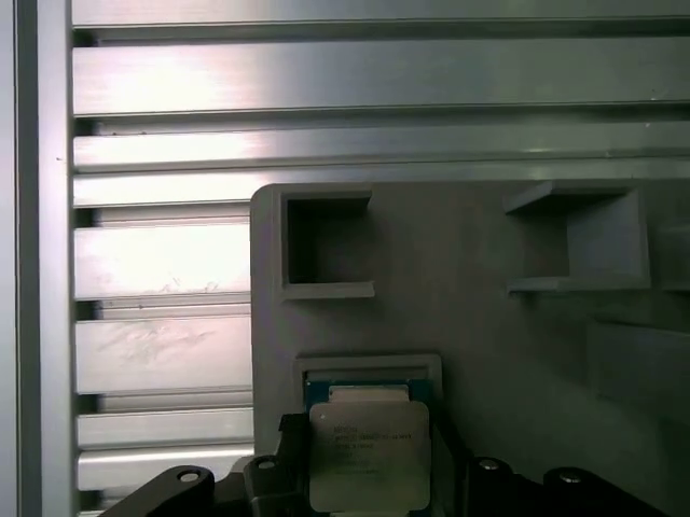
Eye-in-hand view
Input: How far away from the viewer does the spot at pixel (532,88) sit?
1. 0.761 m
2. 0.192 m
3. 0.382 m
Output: 2
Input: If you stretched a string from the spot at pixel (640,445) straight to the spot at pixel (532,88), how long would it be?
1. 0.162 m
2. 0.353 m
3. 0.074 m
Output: 1
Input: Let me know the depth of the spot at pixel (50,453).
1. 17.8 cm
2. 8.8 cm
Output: 1
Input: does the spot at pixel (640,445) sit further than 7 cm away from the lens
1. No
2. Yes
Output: 2
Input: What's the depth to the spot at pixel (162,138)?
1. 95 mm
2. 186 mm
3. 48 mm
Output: 2
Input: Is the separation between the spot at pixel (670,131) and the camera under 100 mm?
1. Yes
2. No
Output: 2
